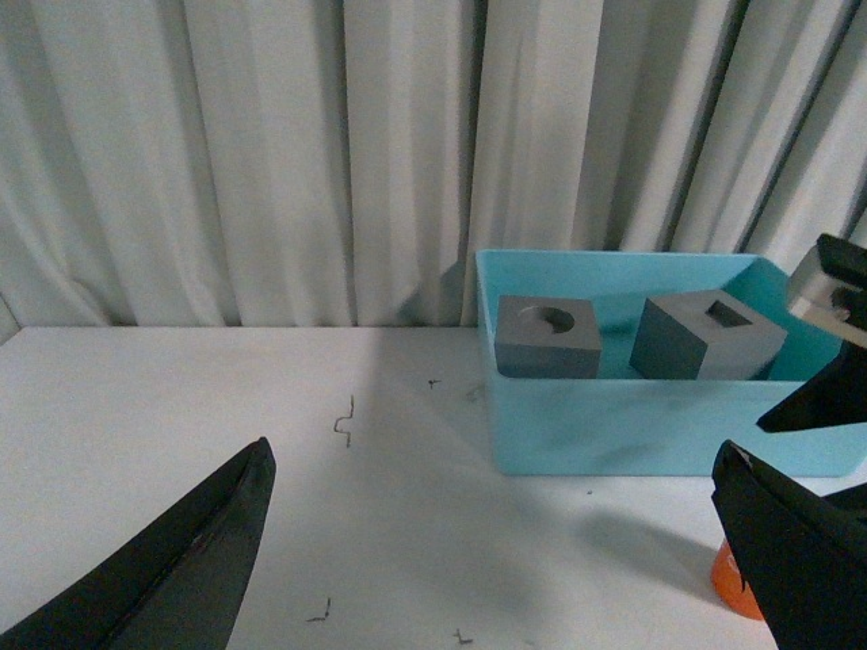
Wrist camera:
(1) Find the distance between the round-recess cube at (547,339) and the camera. I need it in mm.
Solution: The round-recess cube at (547,339) is at a depth of 447 mm.
(2) Does the round-recess cube at (547,339) appear on the left or right relative to the tool tip?
Solution: To bring the tool in line with the round-recess cube at (547,339), nudge it right.
